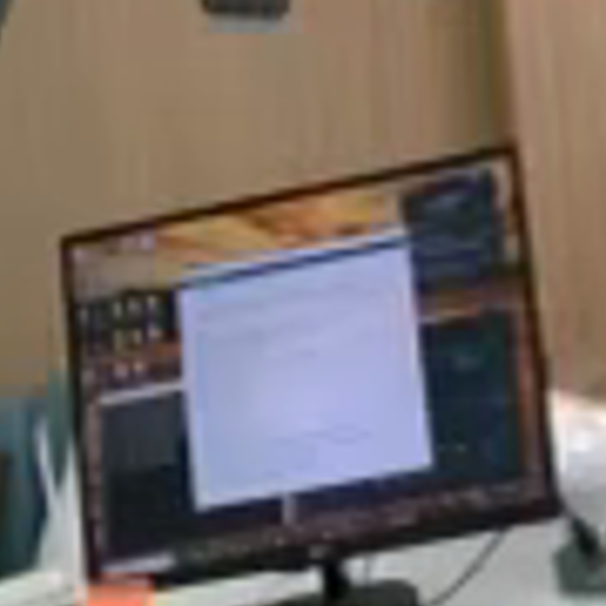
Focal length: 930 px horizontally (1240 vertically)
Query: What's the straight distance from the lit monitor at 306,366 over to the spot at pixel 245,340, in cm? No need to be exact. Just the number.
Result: 7
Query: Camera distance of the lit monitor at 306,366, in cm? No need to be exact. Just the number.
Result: 105
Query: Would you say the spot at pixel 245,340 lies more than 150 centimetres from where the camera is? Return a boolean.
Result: false
